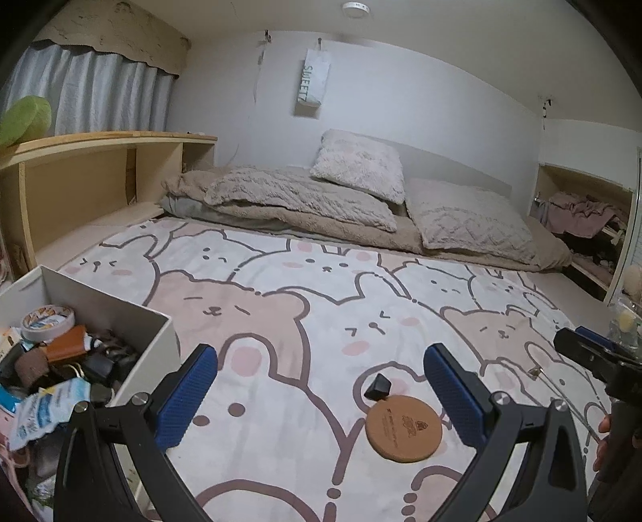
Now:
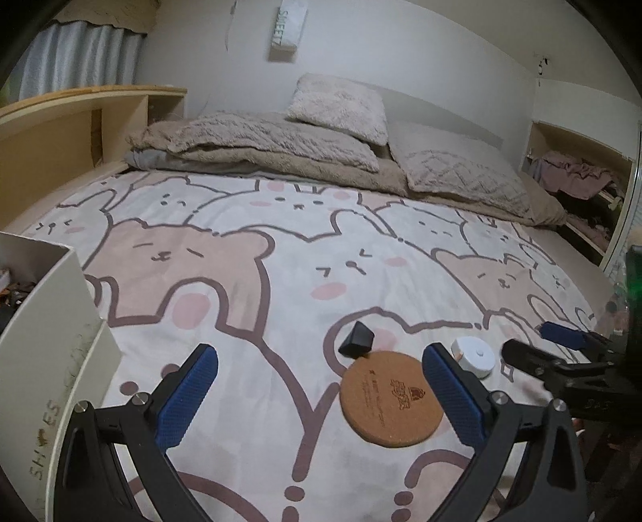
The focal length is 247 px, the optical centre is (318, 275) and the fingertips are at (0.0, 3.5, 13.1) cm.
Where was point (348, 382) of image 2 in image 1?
[371, 417]
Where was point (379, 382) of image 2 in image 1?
[394, 417]
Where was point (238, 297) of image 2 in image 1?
[284, 351]
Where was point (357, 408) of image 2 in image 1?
[378, 435]
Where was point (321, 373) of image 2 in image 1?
[351, 411]
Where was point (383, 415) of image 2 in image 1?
[397, 440]
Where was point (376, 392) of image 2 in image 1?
[392, 424]
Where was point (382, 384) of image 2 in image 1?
[396, 419]
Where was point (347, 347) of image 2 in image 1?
[371, 392]
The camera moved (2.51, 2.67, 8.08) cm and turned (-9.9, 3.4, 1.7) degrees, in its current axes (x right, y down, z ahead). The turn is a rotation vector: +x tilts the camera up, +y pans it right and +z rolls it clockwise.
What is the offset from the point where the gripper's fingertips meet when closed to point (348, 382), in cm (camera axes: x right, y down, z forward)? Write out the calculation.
Same point in image 1: (371, 417)
Lens distortion: too large to triangulate
Depth by eye: about 19.3 cm
Right of the camera: about 2.5 cm
Down from the camera: about 9.0 cm
From the fingertips = (right, down, depth) - fingertips = (2.5, 9.0, 19.3) - (0.0, 3.5, 13.1) = (2.5, 5.5, 6.2) cm
Between the fingers? no
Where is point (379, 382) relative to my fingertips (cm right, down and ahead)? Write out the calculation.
Same point in image 1: (394, 417)
Lens distortion: too large to triangulate
Depth by eye: about 19.4 cm
Right of the camera: about 5.2 cm
Down from the camera: about 9.2 cm
From the fingertips = (right, down, depth) - fingertips = (5.2, 9.2, 19.4) - (0.0, 3.5, 13.1) = (5.2, 5.7, 6.3) cm
Between the fingers? no
